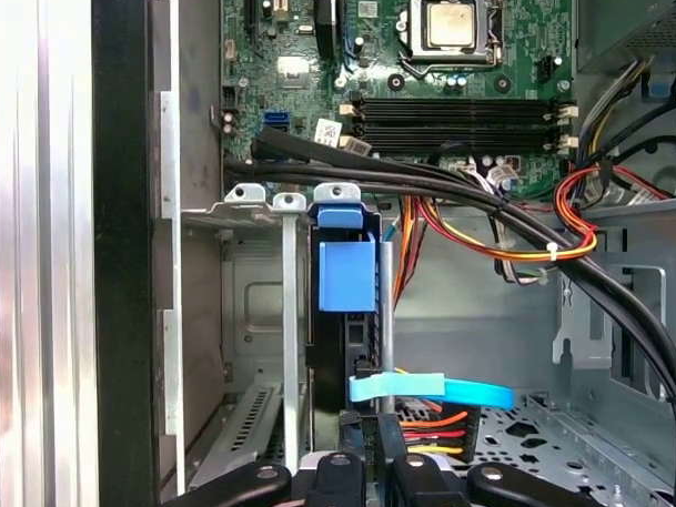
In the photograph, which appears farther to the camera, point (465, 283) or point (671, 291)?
point (465, 283)

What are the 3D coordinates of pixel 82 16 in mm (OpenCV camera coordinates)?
(-185, -172, 319)

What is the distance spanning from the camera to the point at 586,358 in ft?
0.874

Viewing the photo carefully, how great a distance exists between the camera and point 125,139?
0.146 m

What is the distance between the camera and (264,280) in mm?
318

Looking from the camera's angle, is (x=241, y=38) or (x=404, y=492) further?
(x=241, y=38)

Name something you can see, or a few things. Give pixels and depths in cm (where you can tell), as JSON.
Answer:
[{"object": "light blue flat cable", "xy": [432, 391]}, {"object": "disk", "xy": [345, 276], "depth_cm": 16.4}]

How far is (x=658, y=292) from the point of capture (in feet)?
0.795

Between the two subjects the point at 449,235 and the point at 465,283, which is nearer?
the point at 449,235

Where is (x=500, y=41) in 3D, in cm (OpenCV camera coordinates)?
(11.3, -14.8, 30.5)

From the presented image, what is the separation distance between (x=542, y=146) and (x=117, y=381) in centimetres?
29.1

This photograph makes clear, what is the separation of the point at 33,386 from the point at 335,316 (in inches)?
11.00

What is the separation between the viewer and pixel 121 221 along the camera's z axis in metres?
0.146

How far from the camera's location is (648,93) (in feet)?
1.036

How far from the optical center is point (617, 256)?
263 mm

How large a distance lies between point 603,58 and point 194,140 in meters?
0.273

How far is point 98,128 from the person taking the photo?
0.145 meters

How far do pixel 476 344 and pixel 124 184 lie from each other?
265mm
